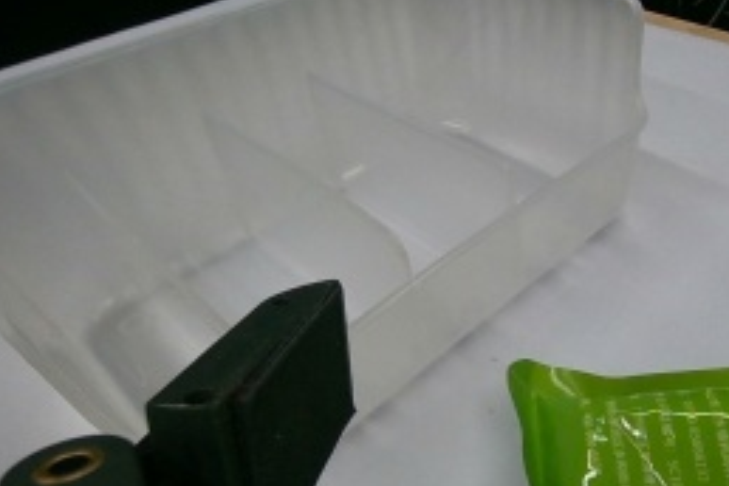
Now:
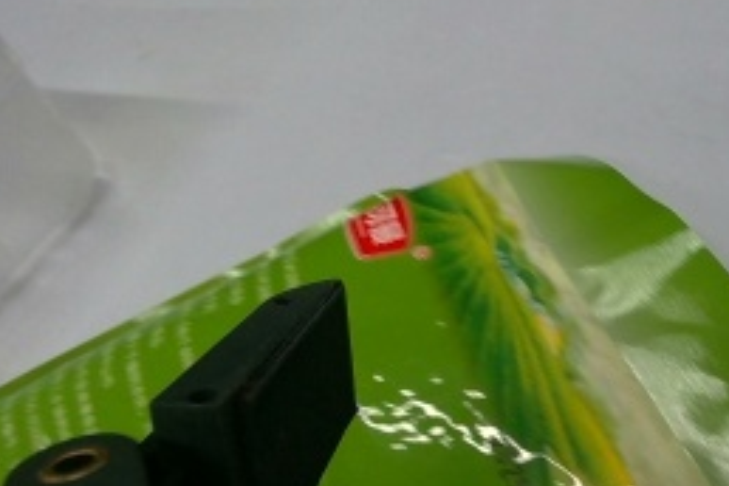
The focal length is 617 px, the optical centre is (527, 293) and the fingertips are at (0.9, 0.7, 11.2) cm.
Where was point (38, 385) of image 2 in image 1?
[690, 398]
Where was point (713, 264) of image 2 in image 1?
out of view
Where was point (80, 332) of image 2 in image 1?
[621, 346]
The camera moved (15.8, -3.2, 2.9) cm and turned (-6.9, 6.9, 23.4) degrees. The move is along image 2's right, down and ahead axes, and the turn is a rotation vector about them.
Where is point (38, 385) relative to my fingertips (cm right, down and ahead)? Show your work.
Match in image 1: (690, 398)
Lens distortion: small
Corrected for the turn = (690, 398) rotated by (6.9, -6.9, -23.4) degrees = (626, 267)
Disparity in x = 626 - 38 = 588 px
Pixels from centre = 626 - 527 = 99 px
Depth = (focal length · move right - pixels from centre · move ahead) / disparity = (617 · 15.8 - 99 · 2.9) / 588 = (9748.6 - 287.1) / 588 = 9461.5 / 588 = 16.1 cm
Right of the camera = (x - centre x) · depth / focal length = (38 - 527) · 16.1 / 617 = -12.8 cm
Down from the camera = (y - centre y) · depth / focal length = (385 - 293) · 16.1 / 617 = 2.4 cm
Offset = (right, down, depth) - fingertips = (-12.8, 2.4, 16.1) - (0.9, 0.7, 11.2) = (-13.7, 1.7, 4.9) cm
Is that point where the fingertips would close? no
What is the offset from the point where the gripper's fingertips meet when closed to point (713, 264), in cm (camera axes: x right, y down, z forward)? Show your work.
Match in image 1: out of view, so can't triangulate
Estimated depth ≈ 16.1 cm
Right of the camera = (x - centre x) · depth / focal length = (713 - 527) · 16.1 / 617 = 4.9 cm
Down from the camera = (y - centre y) · depth / focal length = (264 - 293) · 16.1 / 617 = -0.8 cm
Offset = (right, down, depth) - fingertips = (4.9, -0.8, 16.1) - (0.9, 0.7, 11.2) = (4.0, -1.5, 4.9) cm
Is that point where the fingertips would close? no
